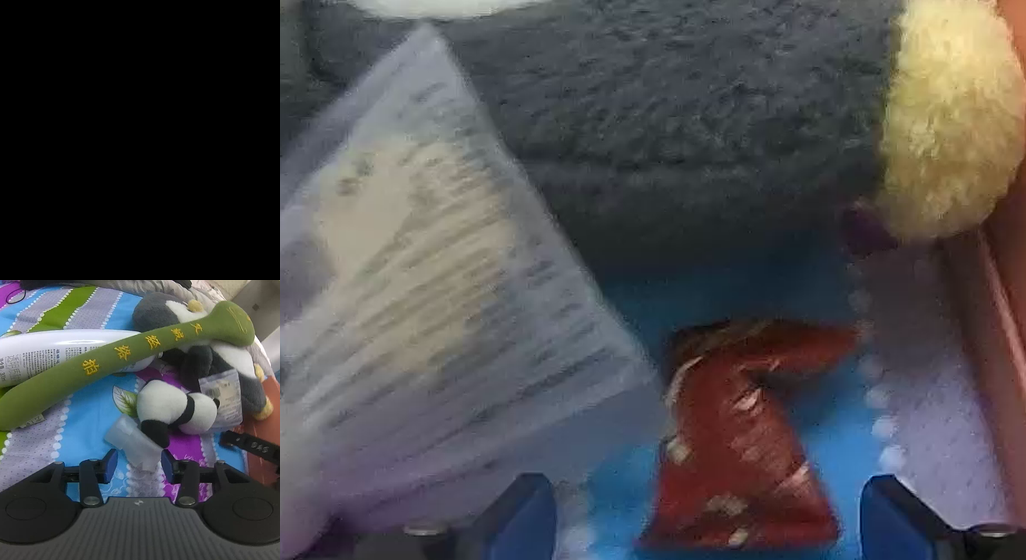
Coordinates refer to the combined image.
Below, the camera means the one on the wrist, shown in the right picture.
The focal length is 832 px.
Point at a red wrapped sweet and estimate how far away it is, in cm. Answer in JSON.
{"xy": [745, 437], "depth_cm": 17.9}
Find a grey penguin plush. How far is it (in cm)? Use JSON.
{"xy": [649, 96], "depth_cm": 15.8}
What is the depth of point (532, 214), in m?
0.17
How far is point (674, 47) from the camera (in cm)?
15.8
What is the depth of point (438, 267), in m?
0.16
